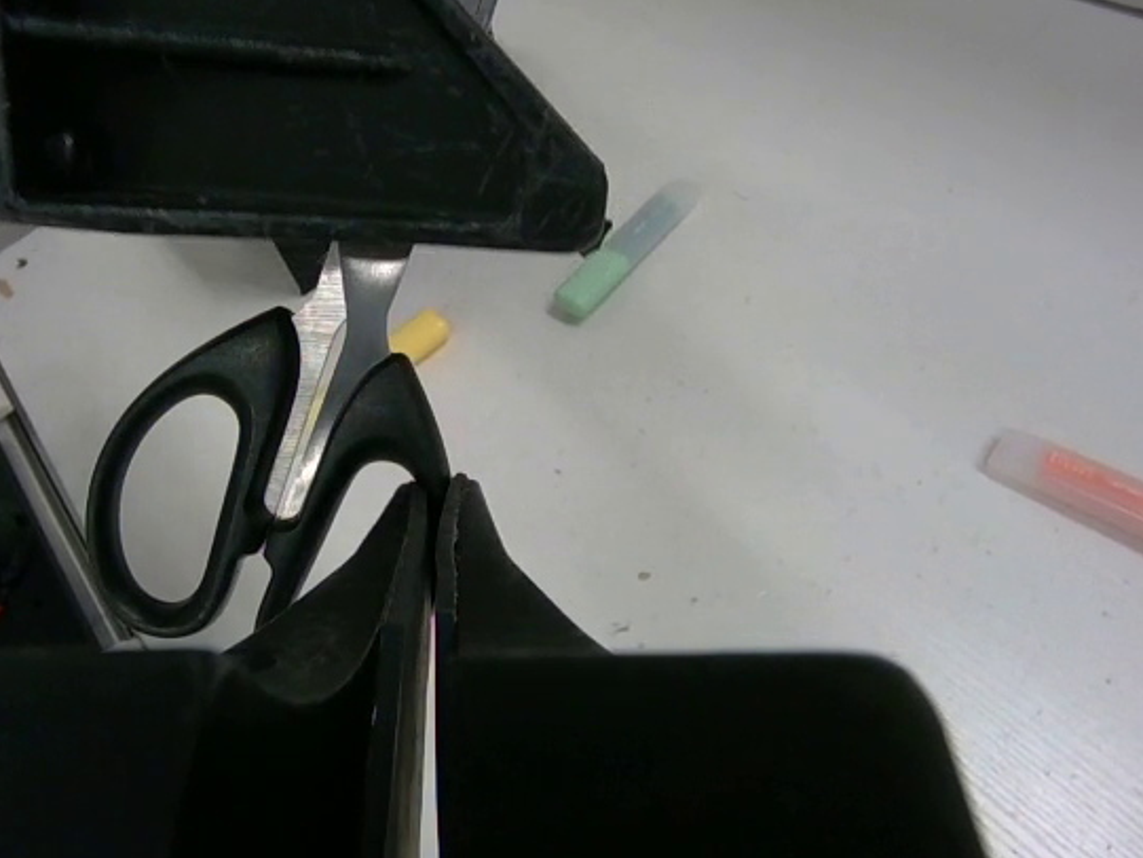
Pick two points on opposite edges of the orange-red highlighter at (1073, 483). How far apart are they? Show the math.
Real size ≈ 2.6 cm
Edges: (1060, 510), (1086, 458)
Apparent size = sqrt((1086 - 1060)^2 + (510 - 458)^2) = 58 px
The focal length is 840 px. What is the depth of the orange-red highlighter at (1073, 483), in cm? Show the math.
Distance from the camera = focal length * real size / apparent size = 840 * 2.6 / 58 = 37.7 cm
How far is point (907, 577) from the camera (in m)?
0.358
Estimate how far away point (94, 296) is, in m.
0.592
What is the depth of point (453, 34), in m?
0.111
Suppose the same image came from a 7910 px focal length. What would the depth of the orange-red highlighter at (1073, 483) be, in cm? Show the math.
Distance from the camera = focal length * real size / apparent size = 7910 * 2.6 / 58 = 354.6 cm
